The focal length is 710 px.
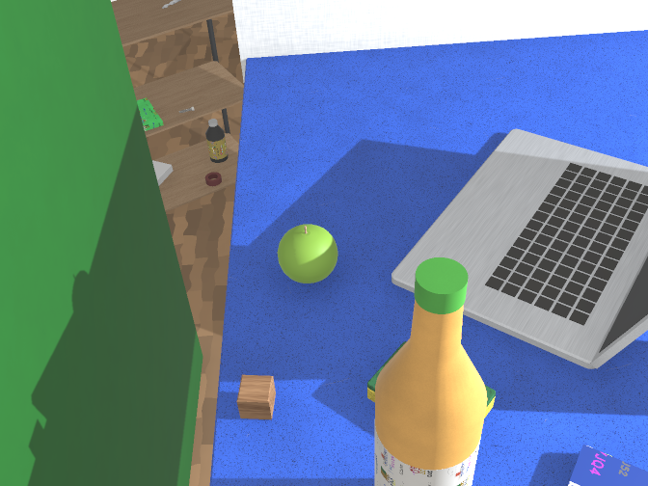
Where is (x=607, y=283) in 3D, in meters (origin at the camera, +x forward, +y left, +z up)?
(0.792, -0.313, -0.045)

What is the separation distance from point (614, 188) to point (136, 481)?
85.7 cm

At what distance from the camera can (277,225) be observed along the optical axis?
0.908 metres

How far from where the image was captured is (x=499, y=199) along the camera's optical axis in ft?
2.975

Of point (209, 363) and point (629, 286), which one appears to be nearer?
point (629, 286)

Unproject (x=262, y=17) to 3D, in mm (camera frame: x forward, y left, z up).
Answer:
(1188, 103, 379)

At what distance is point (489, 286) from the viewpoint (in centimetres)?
79.6

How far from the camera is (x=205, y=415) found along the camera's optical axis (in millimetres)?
1696

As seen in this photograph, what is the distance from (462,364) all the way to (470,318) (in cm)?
33.5

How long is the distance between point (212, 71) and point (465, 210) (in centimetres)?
161.1

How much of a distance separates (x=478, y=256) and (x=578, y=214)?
0.146 m

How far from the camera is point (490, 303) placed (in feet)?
2.555

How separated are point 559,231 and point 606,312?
130mm

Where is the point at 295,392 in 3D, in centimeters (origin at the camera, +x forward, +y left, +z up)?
(71.8, 2.9, -15.2)

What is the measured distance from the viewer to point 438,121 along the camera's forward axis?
1062 mm

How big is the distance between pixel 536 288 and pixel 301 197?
32.8cm

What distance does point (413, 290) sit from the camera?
2.647 feet

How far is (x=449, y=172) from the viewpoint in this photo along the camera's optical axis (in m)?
0.972

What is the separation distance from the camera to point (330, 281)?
83.1cm
